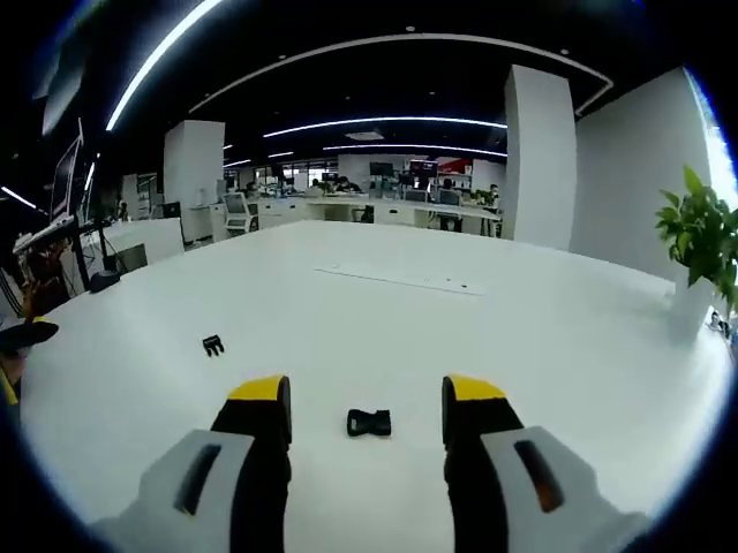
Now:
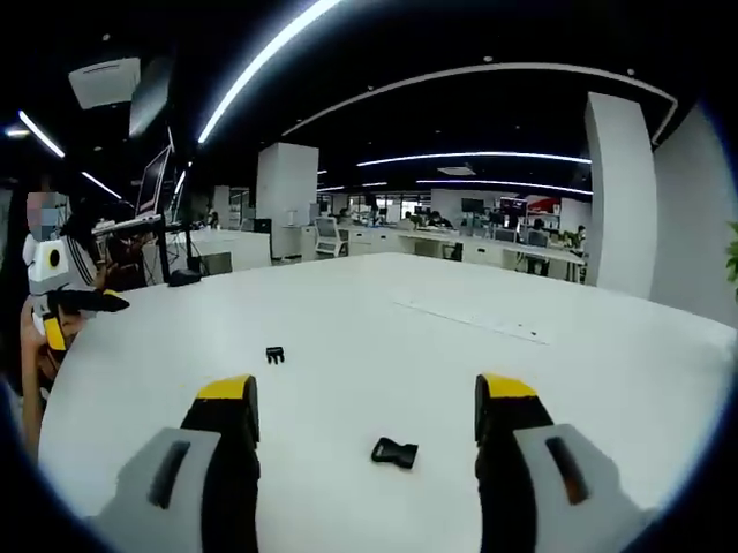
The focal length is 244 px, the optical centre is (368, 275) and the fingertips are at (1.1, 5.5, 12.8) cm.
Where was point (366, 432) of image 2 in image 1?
[332, 407]
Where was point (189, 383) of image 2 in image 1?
[139, 398]
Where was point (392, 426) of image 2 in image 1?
[355, 397]
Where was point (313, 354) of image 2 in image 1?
[251, 336]
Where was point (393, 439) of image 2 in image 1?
[362, 409]
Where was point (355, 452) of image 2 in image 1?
[330, 429]
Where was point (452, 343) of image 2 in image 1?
[388, 305]
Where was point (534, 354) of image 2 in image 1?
[470, 307]
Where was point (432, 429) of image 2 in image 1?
[397, 391]
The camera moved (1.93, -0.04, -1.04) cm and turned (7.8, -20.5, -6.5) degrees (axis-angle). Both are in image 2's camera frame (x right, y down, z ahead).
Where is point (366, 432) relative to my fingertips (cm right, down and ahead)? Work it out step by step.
In image 1: (332, 407)
Lens distortion: too large to triangulate
Depth by eye: about 16.8 cm
Right of the camera: about -0.2 cm
Down from the camera: about 12.8 cm
Offset = (right, down, depth) - fingertips = (-0.2, 12.8, 16.8) - (1.1, 5.5, 12.8) = (-1.3, 7.3, 4.0) cm
Is that point where the fingertips would close? no
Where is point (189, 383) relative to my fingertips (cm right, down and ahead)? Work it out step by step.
In image 1: (139, 398)
Lens distortion: too large to triangulate
Depth by eye: about 18.4 cm
Right of the camera: about -18.6 cm
Down from the camera: about 11.3 cm
Offset = (right, down, depth) - fingertips = (-18.6, 11.3, 18.4) - (1.1, 5.5, 12.8) = (-19.7, 5.8, 5.6) cm
Is that point where the fingertips would close? no
